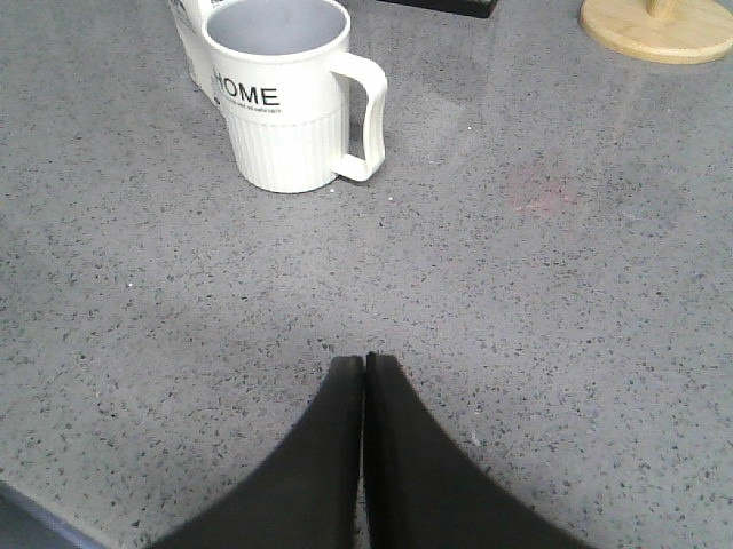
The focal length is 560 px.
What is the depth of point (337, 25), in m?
0.33
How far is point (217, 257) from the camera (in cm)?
33.1
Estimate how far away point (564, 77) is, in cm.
45.6
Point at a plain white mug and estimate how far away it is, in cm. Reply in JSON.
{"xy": [283, 63], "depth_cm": 29.2}
